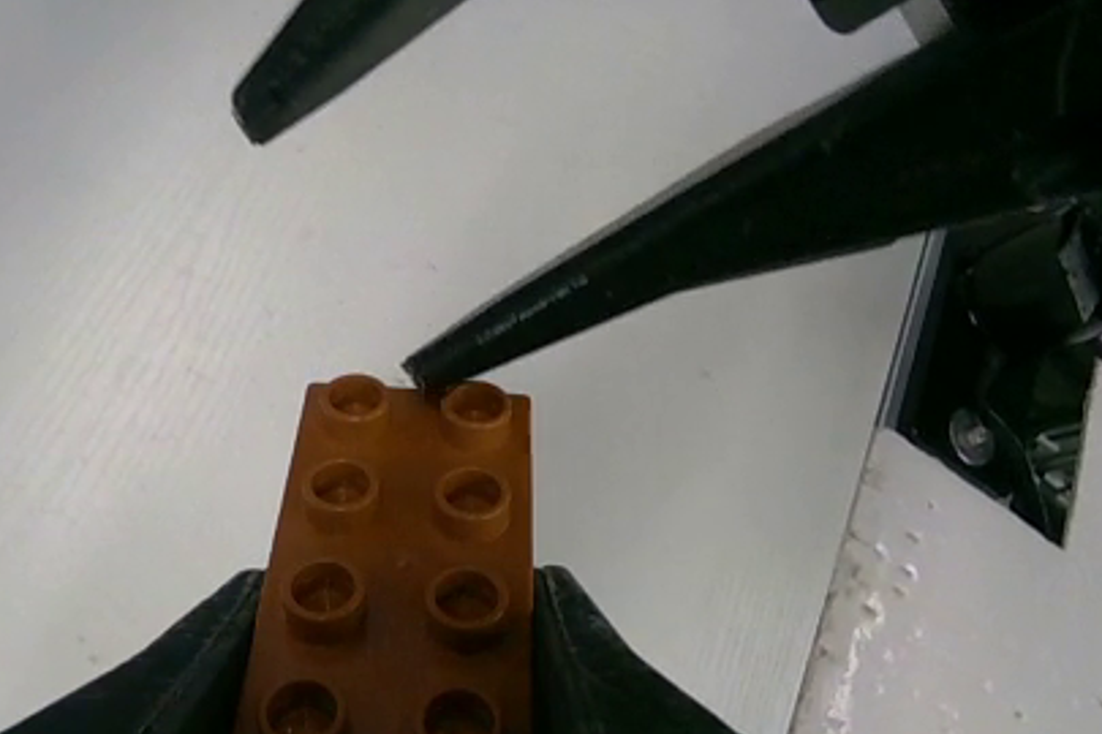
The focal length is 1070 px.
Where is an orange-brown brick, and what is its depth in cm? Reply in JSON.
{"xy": [385, 724], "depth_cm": 10.9}
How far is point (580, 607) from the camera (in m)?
0.125
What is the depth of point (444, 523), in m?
0.125
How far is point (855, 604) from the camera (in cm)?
46.5
